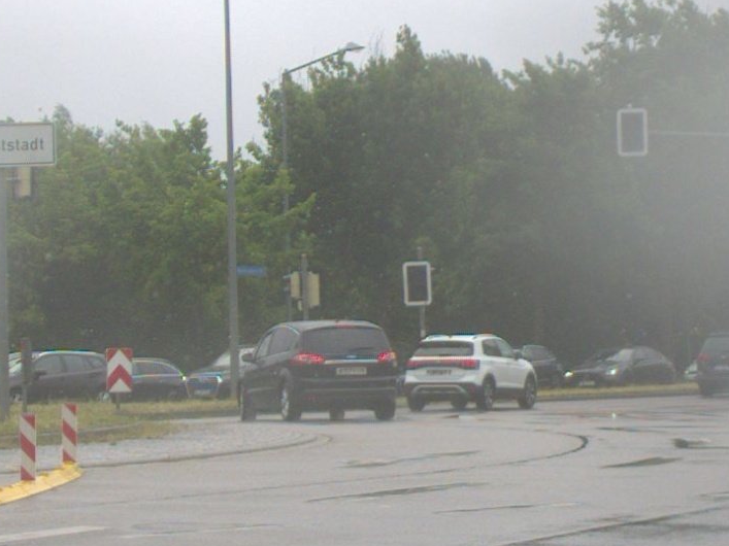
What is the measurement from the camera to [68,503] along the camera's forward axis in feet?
86.4

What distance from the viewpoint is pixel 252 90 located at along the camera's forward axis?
3690 centimetres

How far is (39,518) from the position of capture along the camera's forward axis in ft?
77.4

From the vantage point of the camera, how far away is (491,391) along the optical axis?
7190 cm

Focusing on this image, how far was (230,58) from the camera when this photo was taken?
1452 inches
